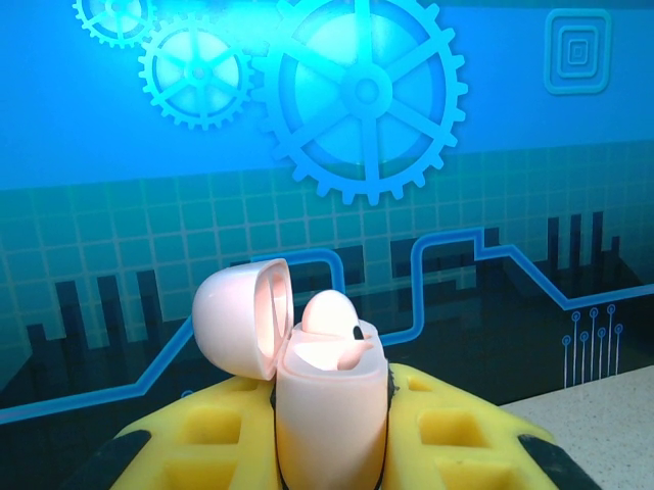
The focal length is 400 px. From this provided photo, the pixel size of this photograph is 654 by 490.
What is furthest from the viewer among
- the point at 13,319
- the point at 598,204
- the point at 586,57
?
the point at 598,204

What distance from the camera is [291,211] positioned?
20.01 inches

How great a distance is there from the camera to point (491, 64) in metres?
0.55

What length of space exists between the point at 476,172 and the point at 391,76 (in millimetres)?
181

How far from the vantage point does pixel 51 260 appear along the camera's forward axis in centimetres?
44.7

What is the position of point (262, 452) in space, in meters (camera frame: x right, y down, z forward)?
(-0.010, 0.033, 0.062)

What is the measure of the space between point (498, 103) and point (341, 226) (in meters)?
0.28

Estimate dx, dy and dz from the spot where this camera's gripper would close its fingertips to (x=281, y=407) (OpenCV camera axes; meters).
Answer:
(-0.009, -0.005, -0.022)

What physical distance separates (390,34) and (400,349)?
42.9 centimetres

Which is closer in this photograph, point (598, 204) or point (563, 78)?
point (563, 78)

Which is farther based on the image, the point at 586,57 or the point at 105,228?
the point at 586,57

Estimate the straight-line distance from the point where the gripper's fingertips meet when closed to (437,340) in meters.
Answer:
0.54

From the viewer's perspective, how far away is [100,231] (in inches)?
17.90

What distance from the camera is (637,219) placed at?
2.143 ft

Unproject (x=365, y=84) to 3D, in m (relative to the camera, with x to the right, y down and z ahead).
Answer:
(0.049, -0.205, 0.507)

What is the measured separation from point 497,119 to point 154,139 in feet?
1.50

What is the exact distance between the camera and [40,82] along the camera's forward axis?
16.49 inches

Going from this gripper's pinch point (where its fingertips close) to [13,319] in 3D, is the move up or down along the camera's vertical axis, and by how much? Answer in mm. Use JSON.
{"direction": "down", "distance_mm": 50}

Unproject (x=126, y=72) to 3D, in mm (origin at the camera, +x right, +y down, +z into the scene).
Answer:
(-223, -191, 438)

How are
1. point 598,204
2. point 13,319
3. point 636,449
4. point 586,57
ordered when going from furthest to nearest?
point 598,204, point 586,57, point 636,449, point 13,319

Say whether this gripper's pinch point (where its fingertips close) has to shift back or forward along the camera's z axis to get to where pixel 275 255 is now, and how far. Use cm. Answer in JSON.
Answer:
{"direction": "forward", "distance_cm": 41.8}

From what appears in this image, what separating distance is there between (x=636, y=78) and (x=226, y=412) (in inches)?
30.89

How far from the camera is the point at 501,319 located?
61.5 centimetres

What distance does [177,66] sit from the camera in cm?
45.0

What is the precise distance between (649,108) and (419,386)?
0.77 meters

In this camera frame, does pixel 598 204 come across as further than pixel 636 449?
Yes

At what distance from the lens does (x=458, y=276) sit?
22.98 inches
